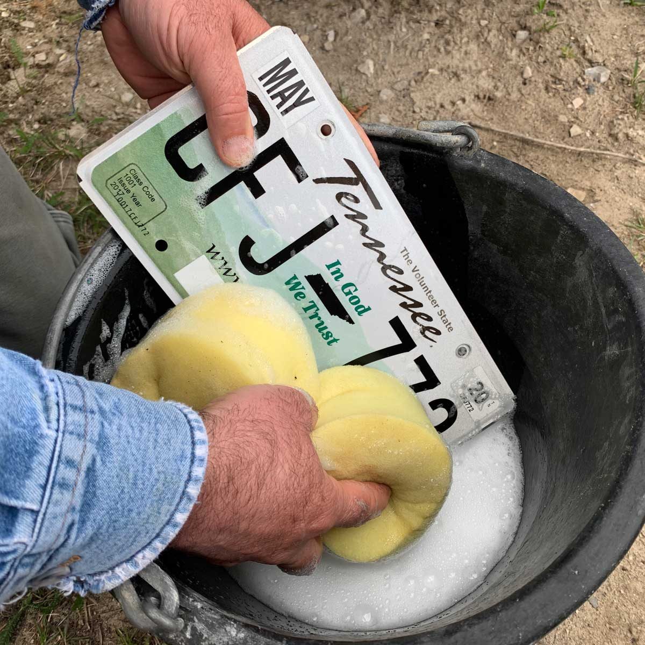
the tennessee license plate located at column 297, row 233 camera range = 23.3 inches.
closest between the surface at column 618, row 342 and the surface at column 407, row 359 = The surface at column 618, row 342.
Distance (the surface at column 408, row 502, the tennessee license plate located at column 297, row 233) = 7.3 inches.
